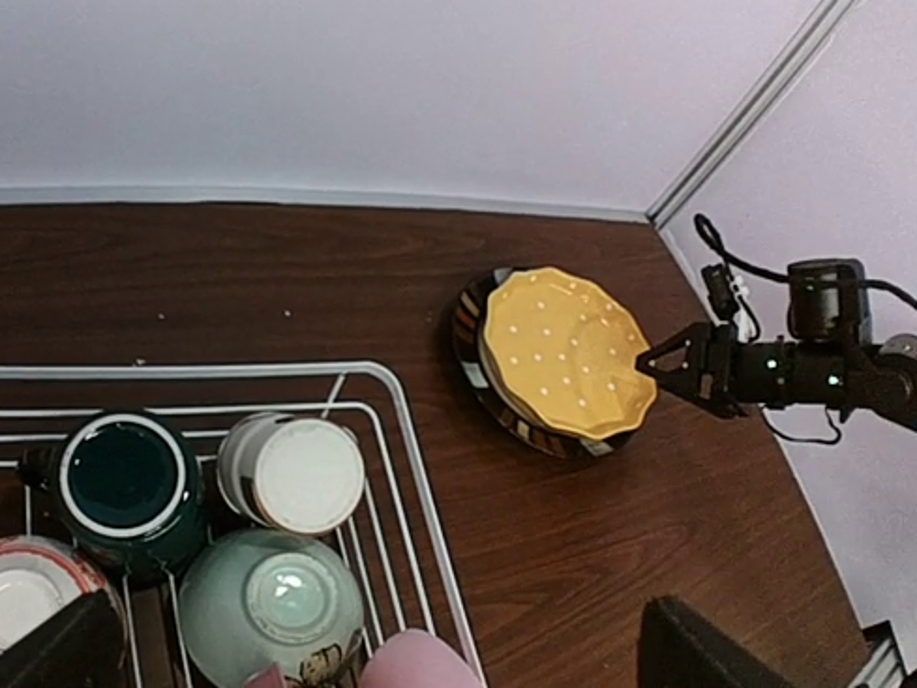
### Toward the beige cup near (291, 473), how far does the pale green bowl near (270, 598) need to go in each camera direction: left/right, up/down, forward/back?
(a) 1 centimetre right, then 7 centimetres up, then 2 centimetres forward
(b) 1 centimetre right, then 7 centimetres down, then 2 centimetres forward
a

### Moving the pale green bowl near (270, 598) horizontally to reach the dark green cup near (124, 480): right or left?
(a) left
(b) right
a

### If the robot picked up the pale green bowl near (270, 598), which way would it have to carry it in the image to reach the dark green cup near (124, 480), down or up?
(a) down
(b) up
b

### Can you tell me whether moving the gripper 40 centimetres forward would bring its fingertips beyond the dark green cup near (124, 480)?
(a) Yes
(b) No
a

